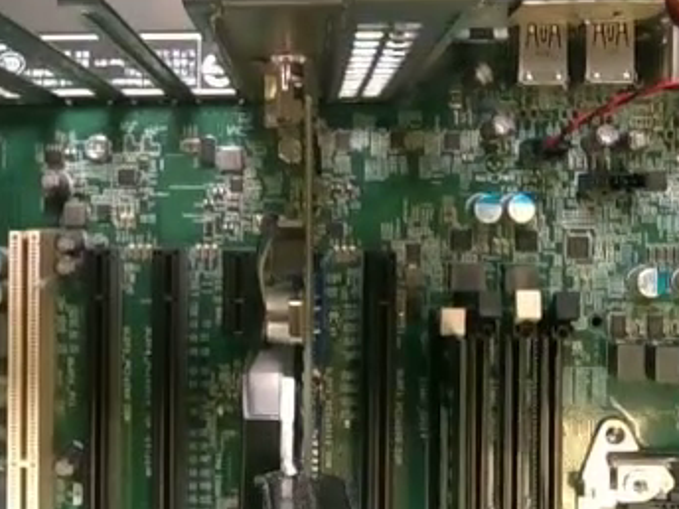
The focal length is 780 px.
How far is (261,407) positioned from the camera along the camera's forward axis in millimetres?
166

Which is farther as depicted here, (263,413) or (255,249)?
(255,249)

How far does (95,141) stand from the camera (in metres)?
0.227

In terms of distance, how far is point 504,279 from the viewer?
9.11 inches

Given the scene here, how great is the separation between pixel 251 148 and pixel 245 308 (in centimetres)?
4.8

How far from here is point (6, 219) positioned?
0.748 ft

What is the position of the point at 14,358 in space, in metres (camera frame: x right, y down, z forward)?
(-0.094, 0.030, 0.217)

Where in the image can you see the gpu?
[285,316]

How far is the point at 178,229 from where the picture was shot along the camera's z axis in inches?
9.07

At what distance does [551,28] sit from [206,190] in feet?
0.351

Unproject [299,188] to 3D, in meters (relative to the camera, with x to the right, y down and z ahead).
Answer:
(-0.012, -0.020, 0.231)

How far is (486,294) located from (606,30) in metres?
0.079

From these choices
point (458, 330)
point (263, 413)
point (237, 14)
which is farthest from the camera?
point (458, 330)

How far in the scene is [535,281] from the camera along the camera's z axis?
0.758 feet

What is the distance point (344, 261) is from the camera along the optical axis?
0.233 meters

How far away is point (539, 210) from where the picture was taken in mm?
234

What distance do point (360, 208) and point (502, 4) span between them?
6.9cm

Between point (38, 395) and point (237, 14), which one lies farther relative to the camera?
point (38, 395)
